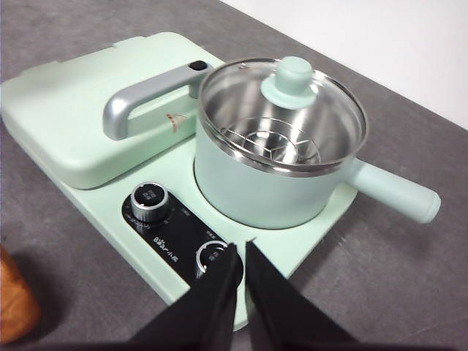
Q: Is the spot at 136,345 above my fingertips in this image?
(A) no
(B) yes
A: A
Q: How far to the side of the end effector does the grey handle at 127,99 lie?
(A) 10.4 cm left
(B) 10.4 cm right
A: A
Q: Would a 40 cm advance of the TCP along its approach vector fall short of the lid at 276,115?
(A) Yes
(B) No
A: B
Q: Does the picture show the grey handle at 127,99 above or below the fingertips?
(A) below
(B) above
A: B
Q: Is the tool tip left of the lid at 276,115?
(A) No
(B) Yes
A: B
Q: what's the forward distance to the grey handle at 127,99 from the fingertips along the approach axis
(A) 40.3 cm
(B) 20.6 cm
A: B
